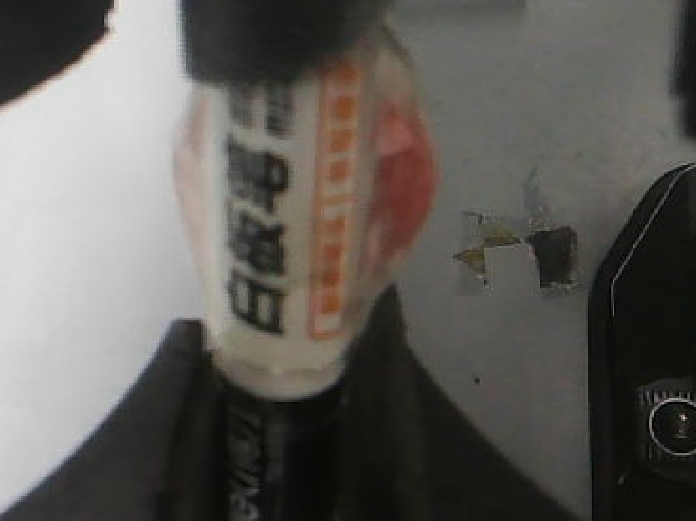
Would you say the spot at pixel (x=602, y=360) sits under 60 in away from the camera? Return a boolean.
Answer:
true
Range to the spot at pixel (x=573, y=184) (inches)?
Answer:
42.8
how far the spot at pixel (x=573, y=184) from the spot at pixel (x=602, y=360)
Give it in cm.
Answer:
21.2
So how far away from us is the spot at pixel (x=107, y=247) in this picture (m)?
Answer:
0.344
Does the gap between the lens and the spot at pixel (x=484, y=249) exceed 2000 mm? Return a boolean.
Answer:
false
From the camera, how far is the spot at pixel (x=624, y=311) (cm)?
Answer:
95.5
